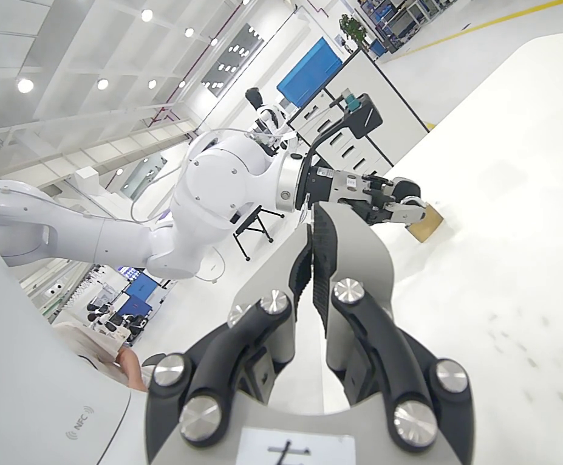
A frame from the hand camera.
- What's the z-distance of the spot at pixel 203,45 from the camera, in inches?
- about 207.5 inches
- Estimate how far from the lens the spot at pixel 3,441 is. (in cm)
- about 27.8 centimeters
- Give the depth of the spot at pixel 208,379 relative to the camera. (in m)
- about 0.068 meters
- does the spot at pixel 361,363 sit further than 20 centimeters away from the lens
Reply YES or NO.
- NO
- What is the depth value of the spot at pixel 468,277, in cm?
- about 28.1 centimeters
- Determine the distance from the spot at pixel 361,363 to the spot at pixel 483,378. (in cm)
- about 20.1 centimeters
